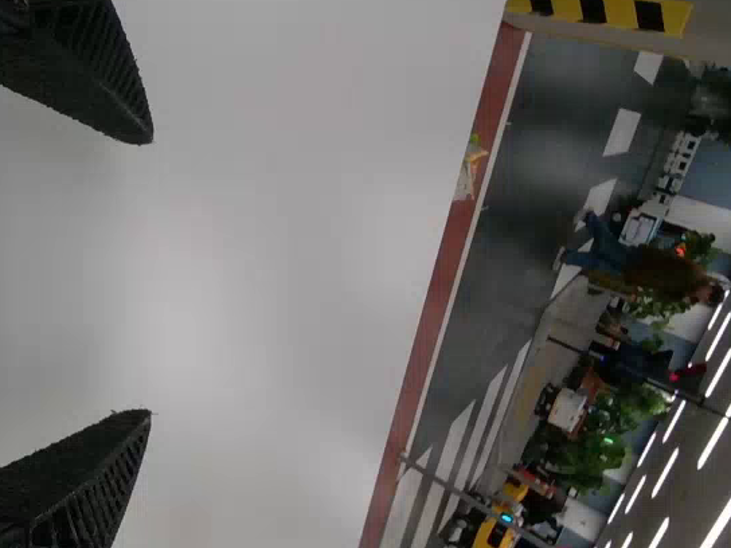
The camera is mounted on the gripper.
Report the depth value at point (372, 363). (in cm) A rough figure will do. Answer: around 59 centimetres
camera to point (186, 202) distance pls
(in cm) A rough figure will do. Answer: around 29 centimetres
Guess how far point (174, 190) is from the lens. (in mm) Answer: around 279 millimetres
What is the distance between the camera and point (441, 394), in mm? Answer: around 4240 millimetres
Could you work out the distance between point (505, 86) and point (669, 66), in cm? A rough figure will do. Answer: around 651 centimetres
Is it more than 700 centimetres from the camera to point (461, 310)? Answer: no
